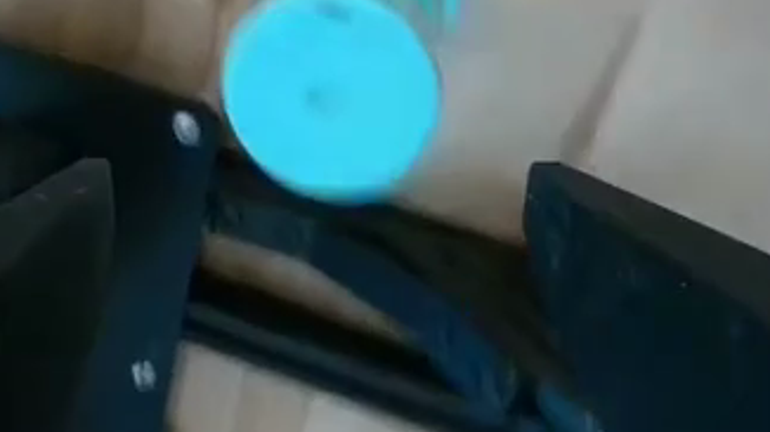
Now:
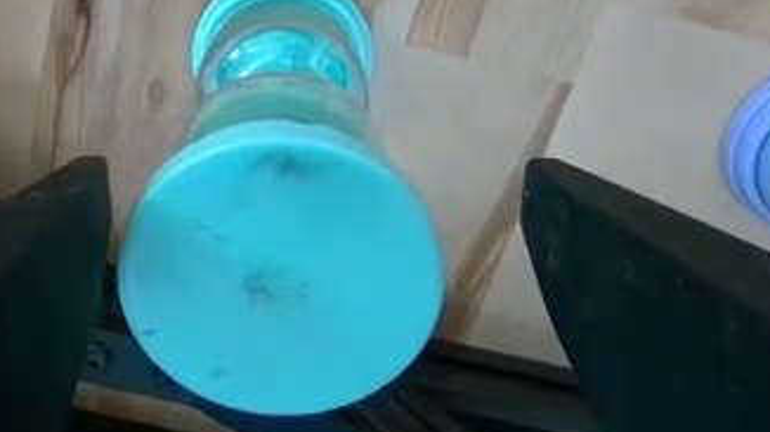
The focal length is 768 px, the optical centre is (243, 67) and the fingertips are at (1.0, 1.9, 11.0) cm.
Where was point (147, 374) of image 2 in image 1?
[272, 232]
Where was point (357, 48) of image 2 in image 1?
out of view
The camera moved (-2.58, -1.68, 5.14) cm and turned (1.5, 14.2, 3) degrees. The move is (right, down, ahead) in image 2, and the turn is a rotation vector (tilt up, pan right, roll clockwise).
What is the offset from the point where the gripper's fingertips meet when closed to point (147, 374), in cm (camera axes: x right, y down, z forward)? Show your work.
In image 1: (272, 232)
Lens distortion: small
Without the rotation = (272, 232) rotated by (-1.5, -14.2, -3) degrees = (88, 260)
Parallax in y = 260 - 374 = -114 px
Pixels from centre = 260 - 67 = 193 px
Depth = (focal length × move down - pixels from centre × move ahead) / parallax = (768 × (-1.68) - 193 × 5.14) / (-114) = (-1290.24 - 992.02) / (-114) = -2282.26 / (-114) = 20.0 cm
Right of the camera = (x - centre x) × depth / focal length = (147 - 243) × 20.0 / 768 = -2.5 cm
Down from the camera = (y - centre y) × depth / focal length = (374 - 67) × 20.0 / 768 = 8.0 cm
Offset = (right, down, depth) - fingertips = (-2.5, 8.0, 20.0) - (1.0, 1.9, 11.0) = (-3.5, 6.1, 9.0) cm
If I closed now, would that point be between the fingertips? no
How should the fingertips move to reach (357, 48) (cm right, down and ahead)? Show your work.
In image 1: out of view, so can't triangulate
Depth by eye ≈ 17.9 cm
Right of the camera = (x - centre x) × depth / focal length = (357 - 243) × 17.9 / 768 = 2.7 cm
Down from the camera = (y - centre y) × depth / focal length = (48 - 67) × 17.9 / 768 = -0.4 cm
Offset = (right, down, depth) - fingertips = (2.7, -0.4, 17.9) - (1.0, 1.9, 11.0) = (1.7, -2.3, 6.9) cm
If I closed now, would that point be between the fingertips? no
